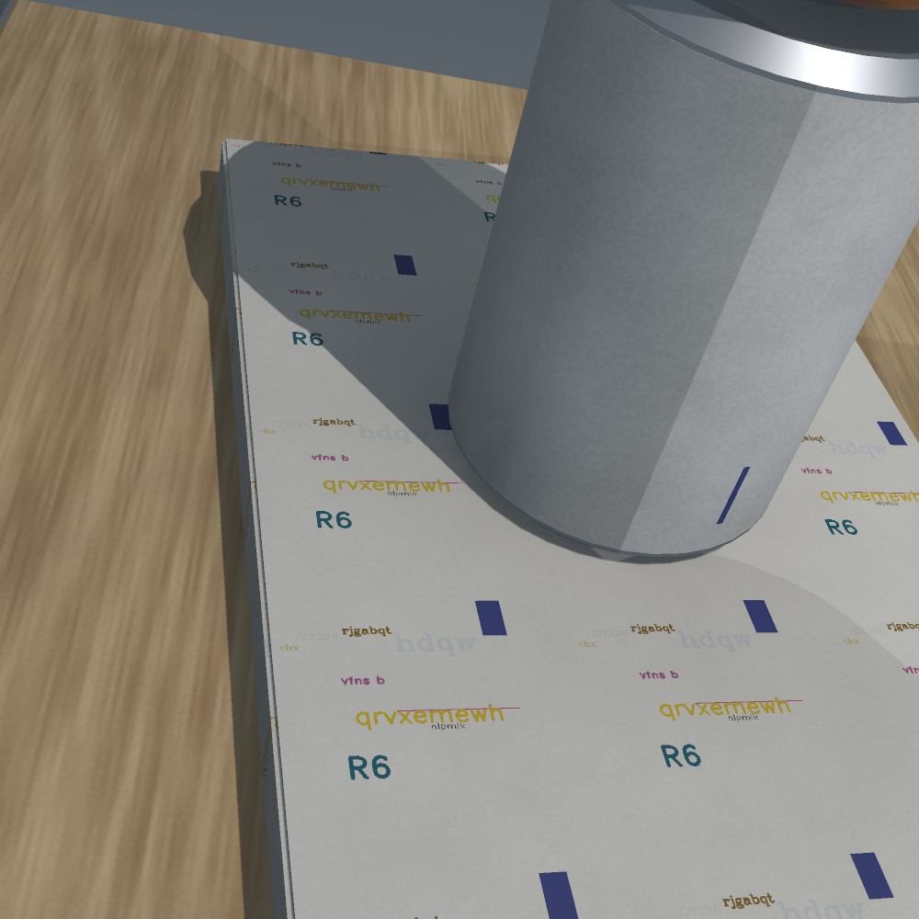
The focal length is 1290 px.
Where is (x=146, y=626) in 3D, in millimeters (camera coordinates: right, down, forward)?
(-59, 32, 244)

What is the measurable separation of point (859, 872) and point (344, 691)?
0.304 feet

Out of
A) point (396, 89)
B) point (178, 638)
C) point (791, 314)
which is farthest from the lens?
point (396, 89)

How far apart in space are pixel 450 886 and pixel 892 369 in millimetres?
222

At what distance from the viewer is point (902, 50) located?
19.4 cm

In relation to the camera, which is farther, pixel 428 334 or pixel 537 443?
pixel 428 334

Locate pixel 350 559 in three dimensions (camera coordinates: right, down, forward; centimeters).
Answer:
(-2.1, 1.9, 24.5)

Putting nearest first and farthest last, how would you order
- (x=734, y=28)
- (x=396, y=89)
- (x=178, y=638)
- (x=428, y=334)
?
(x=734, y=28) < (x=178, y=638) < (x=428, y=334) < (x=396, y=89)

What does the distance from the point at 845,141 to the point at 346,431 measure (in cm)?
12.0

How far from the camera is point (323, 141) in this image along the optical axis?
0.387m

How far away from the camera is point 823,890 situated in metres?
0.214

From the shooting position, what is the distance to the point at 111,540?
0.845 feet

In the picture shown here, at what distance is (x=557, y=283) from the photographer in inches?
8.92

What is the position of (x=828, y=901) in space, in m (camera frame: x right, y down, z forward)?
(0.061, 0.073, 0.212)

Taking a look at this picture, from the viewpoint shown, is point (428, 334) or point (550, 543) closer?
point (550, 543)

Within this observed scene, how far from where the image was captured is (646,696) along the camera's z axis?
9.29 inches

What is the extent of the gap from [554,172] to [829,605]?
0.355 feet

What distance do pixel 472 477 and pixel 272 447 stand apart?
0.042 m

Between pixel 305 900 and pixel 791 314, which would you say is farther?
pixel 791 314

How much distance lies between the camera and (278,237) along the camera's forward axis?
0.318 m

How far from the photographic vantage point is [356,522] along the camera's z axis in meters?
0.253

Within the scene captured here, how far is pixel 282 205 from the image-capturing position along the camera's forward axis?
328mm

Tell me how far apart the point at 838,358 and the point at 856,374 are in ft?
0.308
